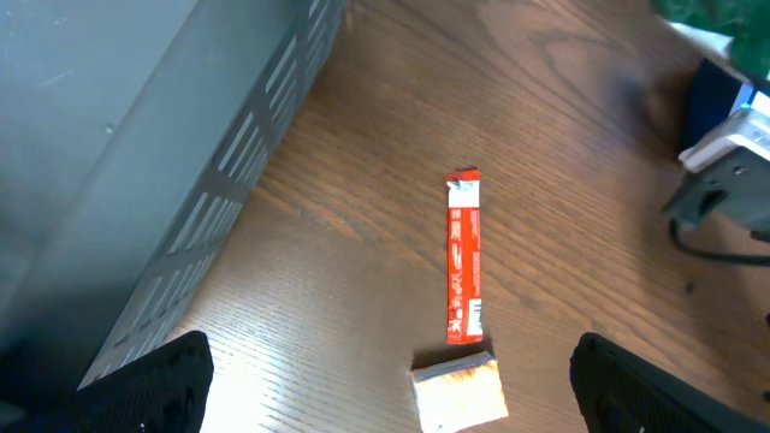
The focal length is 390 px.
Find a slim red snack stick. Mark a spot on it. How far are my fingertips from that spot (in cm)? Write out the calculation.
Where the fingertips would meet: pixel (384, 354), depth: about 9.5 cm
Slim red snack stick: pixel (463, 181), depth: about 36.1 cm
Ahead = object depth - fingertip depth = 36.1 - 9.5 = 26.6 cm
Right of the fingertips: about 7.1 cm
Down from the fingertips: about -6.6 cm
Total distance = sqrt(ahead^2 + right^2 + down^2) = sqrt(26.6^2 + 7.1^2 + (-6.6)^2) = 28.3 cm
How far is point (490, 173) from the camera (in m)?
0.372
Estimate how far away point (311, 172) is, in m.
0.343
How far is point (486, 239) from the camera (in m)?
0.368
